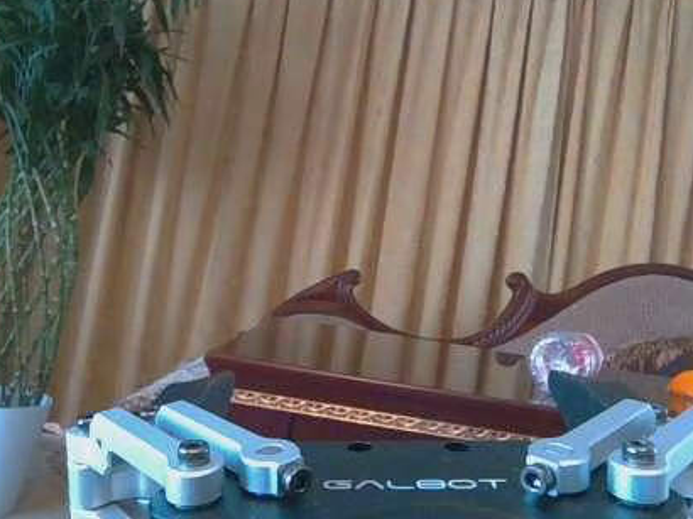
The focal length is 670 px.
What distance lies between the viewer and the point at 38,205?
82.15 inches

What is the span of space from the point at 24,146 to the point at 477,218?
1692 millimetres

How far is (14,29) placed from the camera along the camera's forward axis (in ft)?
6.43

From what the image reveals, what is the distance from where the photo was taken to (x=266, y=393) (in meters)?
0.63

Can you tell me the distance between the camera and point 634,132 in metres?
2.79

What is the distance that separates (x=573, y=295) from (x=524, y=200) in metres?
0.62

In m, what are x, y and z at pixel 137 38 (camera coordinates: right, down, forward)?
(-0.668, -0.710, 2.105)

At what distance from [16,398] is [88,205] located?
3.015 feet

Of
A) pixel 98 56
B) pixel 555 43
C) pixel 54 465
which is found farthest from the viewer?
pixel 555 43

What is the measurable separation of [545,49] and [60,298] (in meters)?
2.11

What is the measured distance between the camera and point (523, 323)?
223.3 centimetres

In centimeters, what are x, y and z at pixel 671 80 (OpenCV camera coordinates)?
(140.5, -77.5, 280.0)

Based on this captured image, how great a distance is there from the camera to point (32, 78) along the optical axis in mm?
1981

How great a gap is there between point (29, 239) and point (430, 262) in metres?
1.50

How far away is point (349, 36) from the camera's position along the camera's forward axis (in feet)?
9.14

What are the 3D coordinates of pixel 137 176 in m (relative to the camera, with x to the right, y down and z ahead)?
(-0.875, -0.349, 2.790)

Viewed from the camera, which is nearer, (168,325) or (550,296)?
(550,296)

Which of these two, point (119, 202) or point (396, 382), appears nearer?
point (396, 382)

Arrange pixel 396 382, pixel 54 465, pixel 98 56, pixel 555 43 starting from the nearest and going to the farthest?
pixel 396 382 → pixel 98 56 → pixel 54 465 → pixel 555 43

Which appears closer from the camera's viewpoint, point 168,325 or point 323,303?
point 323,303

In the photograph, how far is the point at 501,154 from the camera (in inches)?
107.71

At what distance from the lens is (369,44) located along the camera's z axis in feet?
9.15

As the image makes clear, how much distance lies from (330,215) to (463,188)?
569 millimetres
